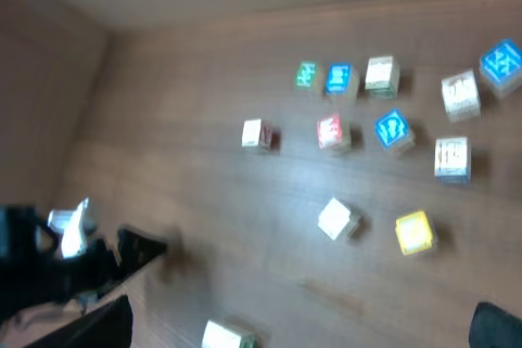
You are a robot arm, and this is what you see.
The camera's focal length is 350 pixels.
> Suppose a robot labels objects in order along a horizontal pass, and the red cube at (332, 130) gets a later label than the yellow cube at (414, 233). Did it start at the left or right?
right
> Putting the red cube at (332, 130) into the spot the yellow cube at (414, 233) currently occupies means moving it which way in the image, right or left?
right
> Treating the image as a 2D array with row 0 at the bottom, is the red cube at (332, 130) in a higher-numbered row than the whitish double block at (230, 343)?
yes
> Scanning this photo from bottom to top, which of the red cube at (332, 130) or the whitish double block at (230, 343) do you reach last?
the red cube
